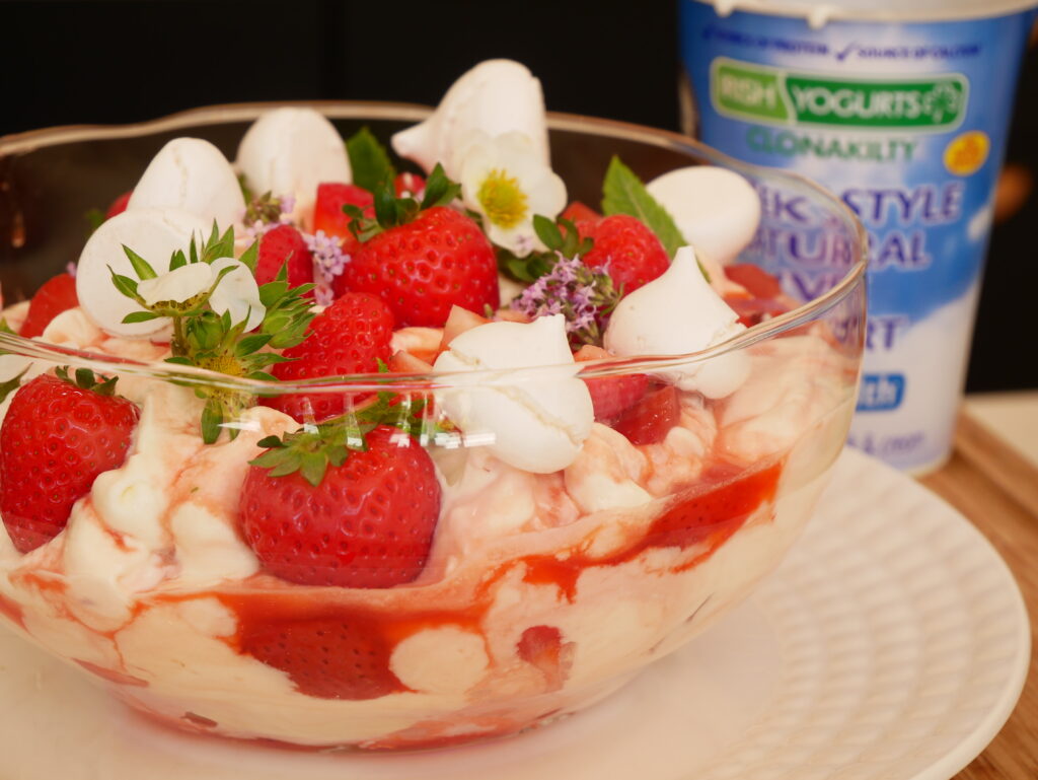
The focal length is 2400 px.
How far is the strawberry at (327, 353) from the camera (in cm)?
48.5
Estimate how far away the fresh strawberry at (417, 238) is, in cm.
52.0
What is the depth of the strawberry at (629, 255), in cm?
55.0
